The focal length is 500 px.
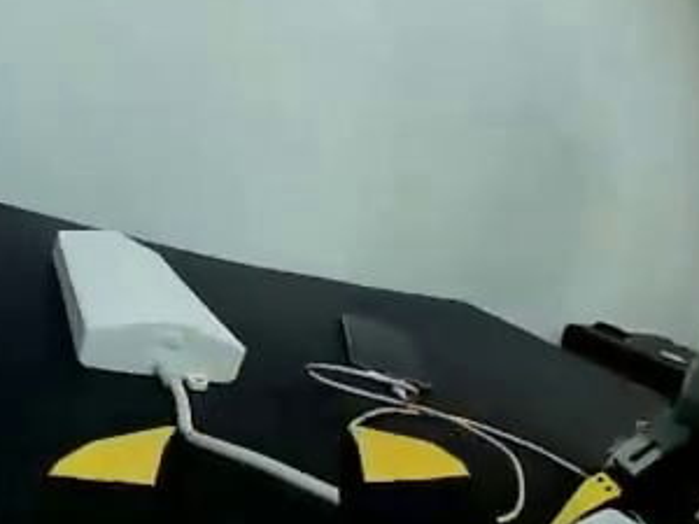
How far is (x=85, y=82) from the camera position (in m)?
0.520

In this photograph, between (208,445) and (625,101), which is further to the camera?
(625,101)

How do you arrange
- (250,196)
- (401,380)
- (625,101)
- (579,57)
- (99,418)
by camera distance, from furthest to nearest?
(625,101) → (579,57) → (250,196) → (401,380) → (99,418)

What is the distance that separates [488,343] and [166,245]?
477 mm

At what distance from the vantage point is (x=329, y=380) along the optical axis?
0.368 m

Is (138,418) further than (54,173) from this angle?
No

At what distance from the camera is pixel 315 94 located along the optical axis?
0.706m

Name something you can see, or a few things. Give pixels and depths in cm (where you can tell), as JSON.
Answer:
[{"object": "phone", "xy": [383, 345]}, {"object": "power strip", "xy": [147, 306], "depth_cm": 27.8}]

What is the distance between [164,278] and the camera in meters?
0.355

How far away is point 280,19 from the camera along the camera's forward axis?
0.641 meters

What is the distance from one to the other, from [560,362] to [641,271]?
3.869 feet

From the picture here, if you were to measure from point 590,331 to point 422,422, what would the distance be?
3.950 ft

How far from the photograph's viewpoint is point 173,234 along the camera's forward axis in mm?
644

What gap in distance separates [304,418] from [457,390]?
197 mm

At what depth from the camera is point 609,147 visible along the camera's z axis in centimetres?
125.4

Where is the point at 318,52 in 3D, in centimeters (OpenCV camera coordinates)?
(-3.9, -31.1, 68.8)

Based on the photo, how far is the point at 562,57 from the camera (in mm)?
1036

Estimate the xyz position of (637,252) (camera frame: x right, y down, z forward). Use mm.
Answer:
(1036, -7, 1545)
